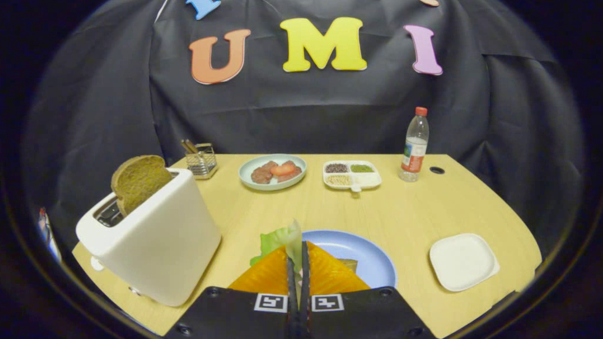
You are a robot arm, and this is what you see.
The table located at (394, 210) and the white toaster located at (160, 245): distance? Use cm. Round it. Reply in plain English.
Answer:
It's about 43 cm.
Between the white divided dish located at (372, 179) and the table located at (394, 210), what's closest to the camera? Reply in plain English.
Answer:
Looks like the table.
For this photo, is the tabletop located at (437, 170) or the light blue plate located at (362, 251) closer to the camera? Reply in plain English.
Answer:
The light blue plate, by the look of it.
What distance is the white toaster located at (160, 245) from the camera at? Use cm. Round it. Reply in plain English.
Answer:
Depth: 16 cm.
